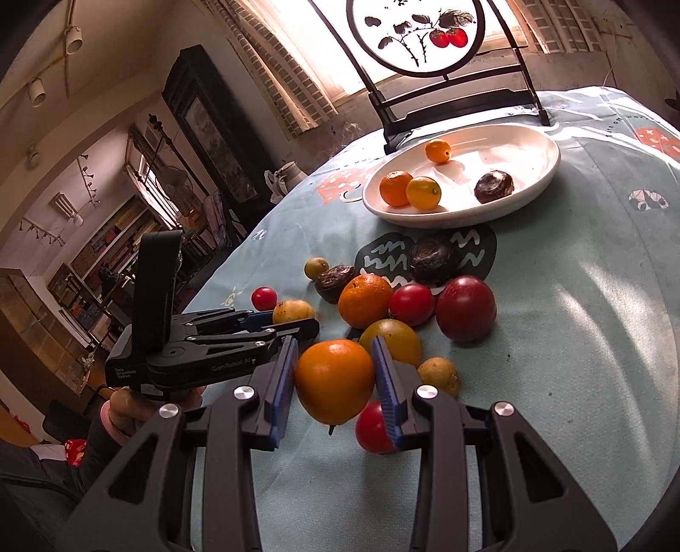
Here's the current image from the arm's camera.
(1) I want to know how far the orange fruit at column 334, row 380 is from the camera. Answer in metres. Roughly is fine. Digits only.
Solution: 0.10
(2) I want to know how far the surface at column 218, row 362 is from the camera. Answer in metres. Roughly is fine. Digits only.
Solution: 0.15
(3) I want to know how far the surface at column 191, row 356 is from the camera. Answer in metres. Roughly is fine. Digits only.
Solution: 0.14
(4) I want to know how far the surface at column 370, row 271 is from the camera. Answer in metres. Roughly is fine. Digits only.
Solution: 0.25
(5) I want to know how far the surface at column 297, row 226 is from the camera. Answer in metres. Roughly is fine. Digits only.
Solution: 0.45
